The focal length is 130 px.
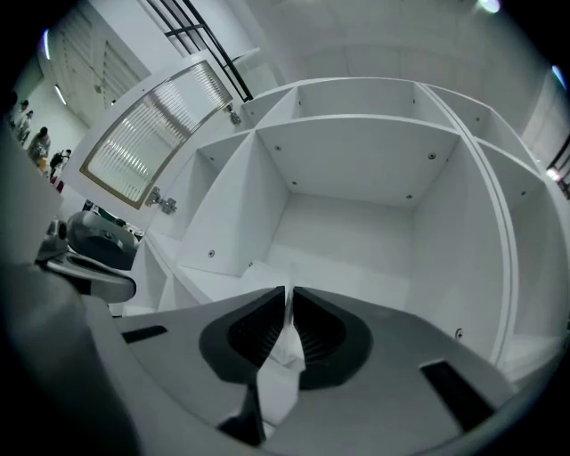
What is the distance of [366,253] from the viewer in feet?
0.99

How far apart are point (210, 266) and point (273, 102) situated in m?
0.64

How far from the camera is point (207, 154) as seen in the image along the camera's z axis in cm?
40.5

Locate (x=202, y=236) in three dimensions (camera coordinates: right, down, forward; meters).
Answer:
(-0.145, 0.019, 0.210)

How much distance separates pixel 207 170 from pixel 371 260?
24.01 inches

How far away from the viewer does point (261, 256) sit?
1.225ft

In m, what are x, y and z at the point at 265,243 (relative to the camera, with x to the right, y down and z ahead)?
(-0.060, 0.053, 0.385)

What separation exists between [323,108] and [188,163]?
0.53m

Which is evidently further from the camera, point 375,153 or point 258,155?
point 258,155

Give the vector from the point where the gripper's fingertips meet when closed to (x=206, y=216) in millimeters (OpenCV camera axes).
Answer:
(-131, -67, 103)

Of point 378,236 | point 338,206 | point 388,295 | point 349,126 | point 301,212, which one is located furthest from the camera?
point 301,212

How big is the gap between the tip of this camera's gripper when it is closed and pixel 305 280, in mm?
247

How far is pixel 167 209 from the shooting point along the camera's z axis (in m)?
0.35

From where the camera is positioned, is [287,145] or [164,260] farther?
[287,145]

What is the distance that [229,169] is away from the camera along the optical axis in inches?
9.15

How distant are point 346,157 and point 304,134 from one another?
0.327 feet

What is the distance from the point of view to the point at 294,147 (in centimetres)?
27.7

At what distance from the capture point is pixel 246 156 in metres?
0.26

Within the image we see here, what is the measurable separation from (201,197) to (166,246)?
0.874 ft

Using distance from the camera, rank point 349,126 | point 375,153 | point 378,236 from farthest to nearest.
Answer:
1. point 378,236
2. point 375,153
3. point 349,126

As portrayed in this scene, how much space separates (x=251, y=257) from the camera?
0.34 metres

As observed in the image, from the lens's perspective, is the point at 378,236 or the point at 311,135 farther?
the point at 378,236

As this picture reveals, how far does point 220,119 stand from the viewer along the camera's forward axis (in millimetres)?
429

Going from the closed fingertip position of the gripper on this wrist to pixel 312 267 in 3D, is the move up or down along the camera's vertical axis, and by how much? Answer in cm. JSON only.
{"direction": "down", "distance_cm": 5.8}

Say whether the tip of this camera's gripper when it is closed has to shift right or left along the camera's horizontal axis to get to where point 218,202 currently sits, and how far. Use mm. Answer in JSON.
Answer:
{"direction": "left", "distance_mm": 117}

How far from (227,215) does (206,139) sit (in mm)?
386

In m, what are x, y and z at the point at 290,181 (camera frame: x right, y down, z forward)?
(0.013, -0.136, 0.401)
